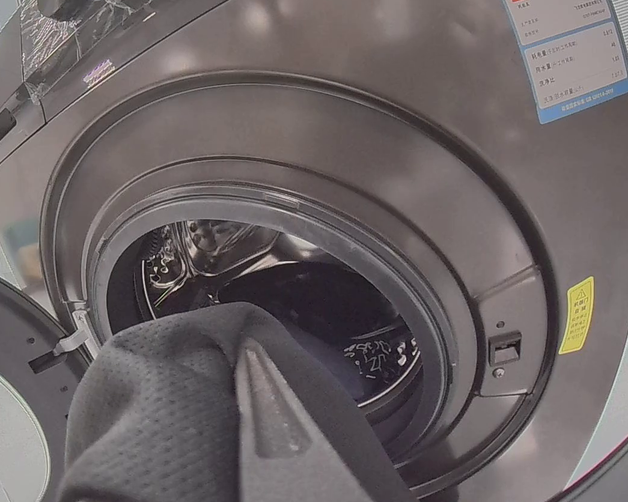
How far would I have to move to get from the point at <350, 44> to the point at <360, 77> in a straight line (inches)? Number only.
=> 0.7
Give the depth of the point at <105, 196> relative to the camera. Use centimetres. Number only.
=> 20.7
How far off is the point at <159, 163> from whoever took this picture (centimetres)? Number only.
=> 18.6
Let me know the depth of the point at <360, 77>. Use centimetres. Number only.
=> 13.7
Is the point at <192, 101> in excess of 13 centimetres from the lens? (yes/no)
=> yes
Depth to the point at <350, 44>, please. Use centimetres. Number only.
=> 13.0
